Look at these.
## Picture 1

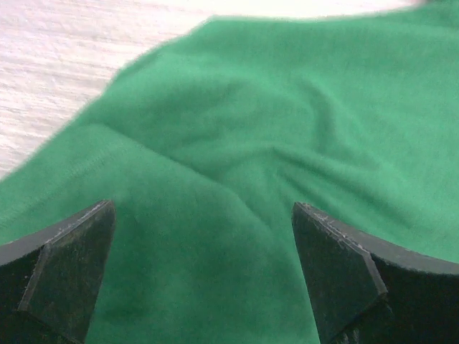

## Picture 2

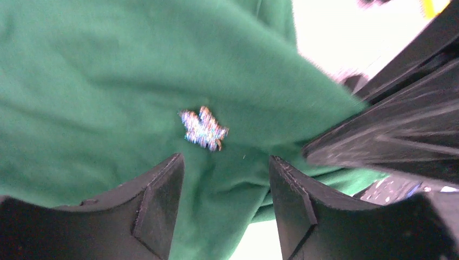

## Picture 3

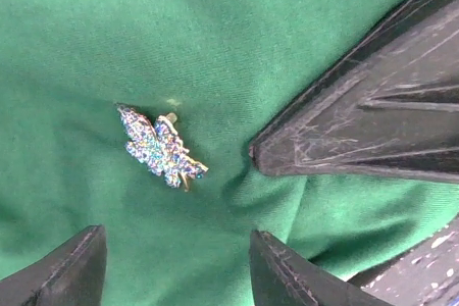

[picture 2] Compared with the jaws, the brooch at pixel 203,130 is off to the left.
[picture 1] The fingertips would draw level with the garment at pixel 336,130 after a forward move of seven centimetres.
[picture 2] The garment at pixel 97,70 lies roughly twelve centimetres from the fingertips.
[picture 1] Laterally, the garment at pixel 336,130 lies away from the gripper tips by nine centimetres to the right.
